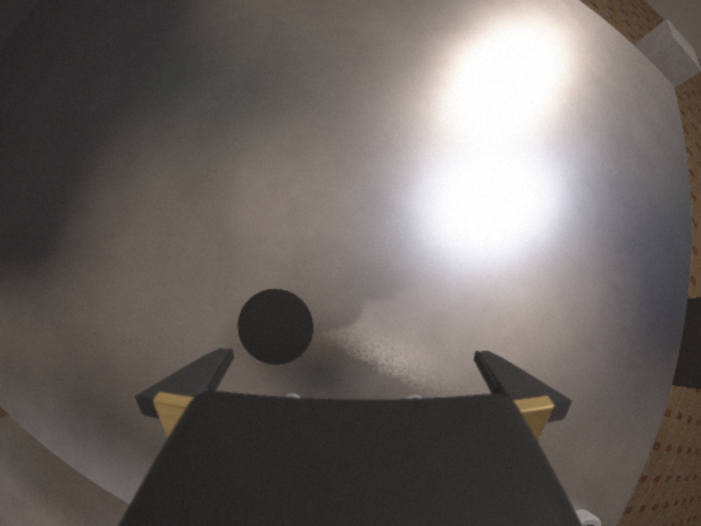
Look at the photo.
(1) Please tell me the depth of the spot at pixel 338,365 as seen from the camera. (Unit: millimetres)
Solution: 219
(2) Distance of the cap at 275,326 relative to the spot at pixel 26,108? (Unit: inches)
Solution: 13.8
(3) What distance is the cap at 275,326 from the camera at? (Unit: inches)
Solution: 7.9
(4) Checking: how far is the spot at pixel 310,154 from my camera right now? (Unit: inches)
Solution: 9.3
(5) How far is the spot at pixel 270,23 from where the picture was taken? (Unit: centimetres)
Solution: 24.7
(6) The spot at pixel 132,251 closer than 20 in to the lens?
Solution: yep
